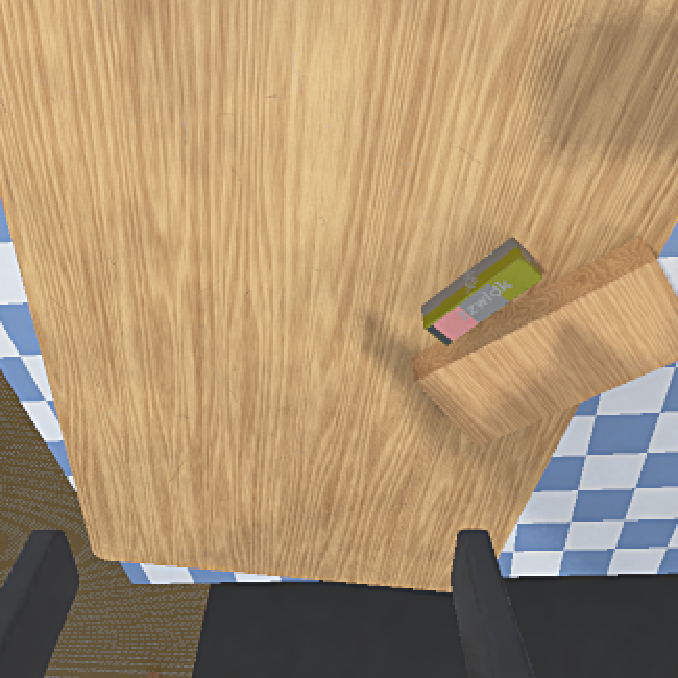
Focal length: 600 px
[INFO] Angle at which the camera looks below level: 50 degrees
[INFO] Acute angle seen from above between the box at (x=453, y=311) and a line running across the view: 47 degrees
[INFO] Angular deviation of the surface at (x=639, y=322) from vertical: 90 degrees
